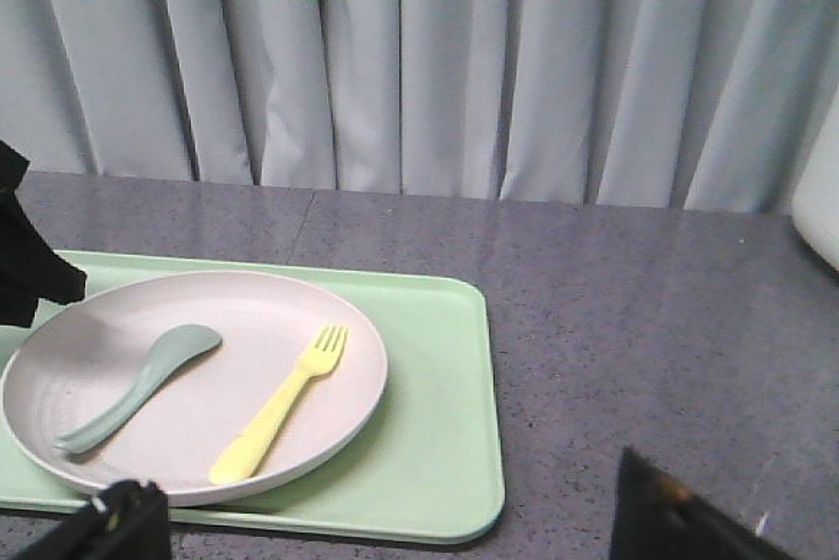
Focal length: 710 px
[request] By how much should the gripper move forward to bring its tips level with the light-green tray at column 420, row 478? Round it.
[reply] 25 cm
[request] gripper has to go left to reach the light-green tray? (Y/N)
[reply] N
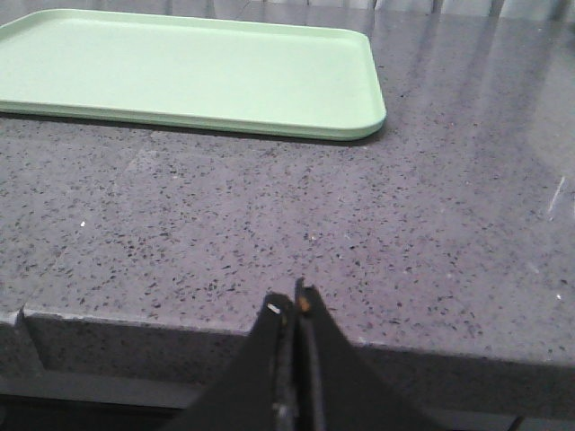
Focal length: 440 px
[request] By how much should the gripper move forward to bring its tips level with the light-green tray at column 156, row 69? Round it.
[reply] 32 cm
[request] gripper has to go left to reach the light-green tray? (Y/N)
[reply] Y
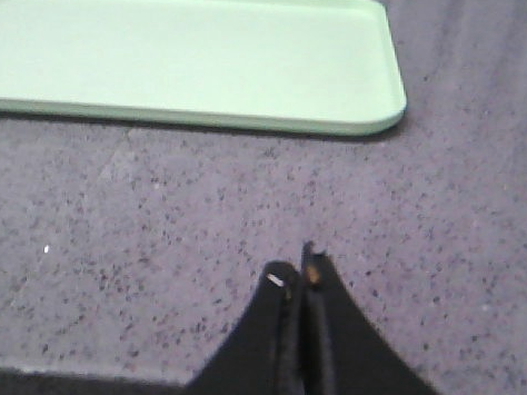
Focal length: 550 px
[request] By how much should the gripper move forward to bring its tips level with the light-green tray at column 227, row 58? Round it.
[reply] 32 cm
[request] gripper has to go left to reach the light-green tray? (Y/N)
[reply] Y
